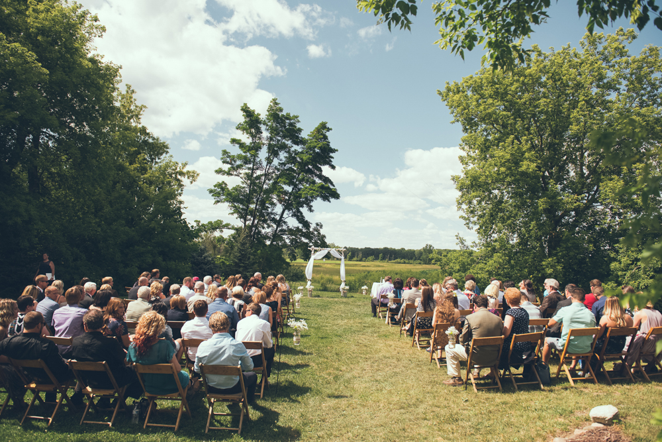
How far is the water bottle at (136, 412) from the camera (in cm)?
477.0
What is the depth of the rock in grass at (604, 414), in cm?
455.1
